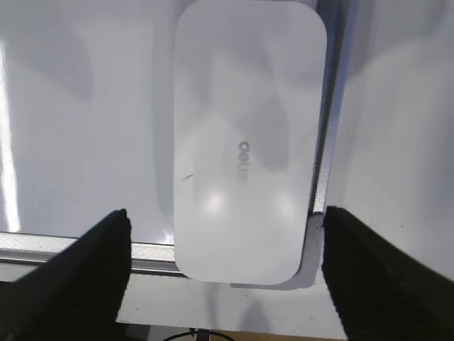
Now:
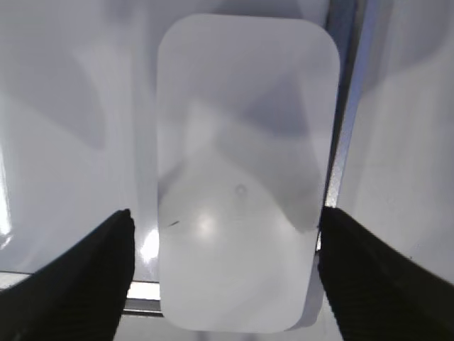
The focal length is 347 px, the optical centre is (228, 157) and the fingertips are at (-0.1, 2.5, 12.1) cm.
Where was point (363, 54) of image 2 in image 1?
[349, 34]
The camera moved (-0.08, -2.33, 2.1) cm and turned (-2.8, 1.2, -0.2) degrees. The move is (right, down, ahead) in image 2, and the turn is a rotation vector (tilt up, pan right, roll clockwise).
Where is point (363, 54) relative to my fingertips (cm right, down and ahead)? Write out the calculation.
In image 1: (349, 34)
Lens distortion: small
Without the rotation = (349, 34) rotated by (2.8, -1.2, 0.2) degrees = (344, 16)
Parallax in y = 16 - 54 = -38 px
Pixels from centre = 16 - 157 = -141 px
Depth = (focal length * move down - pixels from centre * move ahead) / parallax = (347 * (-2.33) - (-141) * 2.1) / (-38) = (-808.51 - (-296.1)) / (-38) = -512.41 / (-38) = 13.5 cm
Right of the camera = (x - centre x) * depth / focal length = (363 - 228) * 13.5 / 347 = 5.3 cm
Down from the camera = (y - centre y) * depth / focal length = (54 - 157) * 13.5 / 347 = -4.0 cm
From the fingertips = (right, down, depth) - fingertips = (5.3, -4.0, 13.5) - (-0.1, 2.5, 12.1) = (5.4, -6.5, 1.4) cm
Would closing now pinch that exact spot? no
